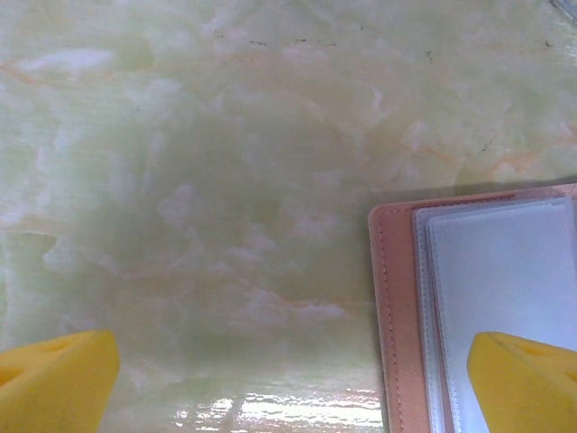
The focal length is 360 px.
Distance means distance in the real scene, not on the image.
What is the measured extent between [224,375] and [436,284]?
0.271 ft

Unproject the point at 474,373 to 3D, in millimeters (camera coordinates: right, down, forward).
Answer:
(48, 40, 91)

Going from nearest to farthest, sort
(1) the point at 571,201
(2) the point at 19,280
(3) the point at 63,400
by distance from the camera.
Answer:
(3) the point at 63,400
(2) the point at 19,280
(1) the point at 571,201

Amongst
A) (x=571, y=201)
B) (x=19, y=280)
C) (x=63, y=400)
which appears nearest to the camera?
(x=63, y=400)

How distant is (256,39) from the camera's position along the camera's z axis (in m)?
0.13

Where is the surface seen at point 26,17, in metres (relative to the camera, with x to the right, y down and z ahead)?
(-0.090, -0.068, 0.120)

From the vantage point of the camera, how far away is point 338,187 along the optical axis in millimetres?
132

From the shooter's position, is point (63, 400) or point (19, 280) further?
point (19, 280)

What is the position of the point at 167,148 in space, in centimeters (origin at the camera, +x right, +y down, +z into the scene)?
(-4.3, -2.4, 12.5)

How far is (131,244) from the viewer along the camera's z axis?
0.12 m

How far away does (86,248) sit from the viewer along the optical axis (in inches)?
4.72

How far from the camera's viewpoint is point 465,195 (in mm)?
139

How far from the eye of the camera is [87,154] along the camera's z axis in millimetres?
121

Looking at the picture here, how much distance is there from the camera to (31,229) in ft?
0.39

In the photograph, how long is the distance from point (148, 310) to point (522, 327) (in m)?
0.14

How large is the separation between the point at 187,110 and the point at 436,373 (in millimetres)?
131

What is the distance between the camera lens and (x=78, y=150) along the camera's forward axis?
0.12 metres

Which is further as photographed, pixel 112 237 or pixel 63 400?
pixel 112 237

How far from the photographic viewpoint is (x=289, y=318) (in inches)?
5.04

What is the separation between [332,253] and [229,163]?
0.05m

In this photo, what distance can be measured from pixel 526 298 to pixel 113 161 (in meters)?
0.16

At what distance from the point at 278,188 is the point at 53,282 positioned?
0.08m
